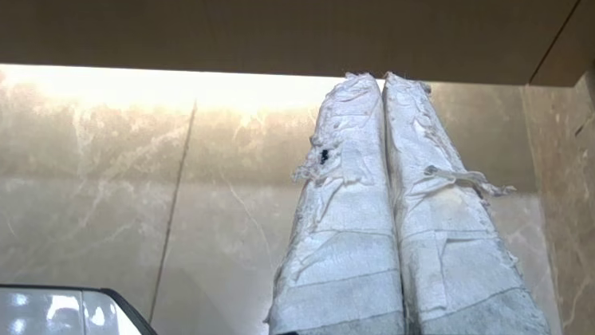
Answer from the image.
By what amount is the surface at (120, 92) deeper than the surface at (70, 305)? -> 404 mm.
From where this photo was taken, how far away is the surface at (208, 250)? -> 783 mm.
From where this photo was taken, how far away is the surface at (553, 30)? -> 547 mm.
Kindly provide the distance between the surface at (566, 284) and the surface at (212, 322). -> 494 mm.
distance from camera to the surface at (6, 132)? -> 881 mm.
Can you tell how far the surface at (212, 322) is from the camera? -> 740 mm.
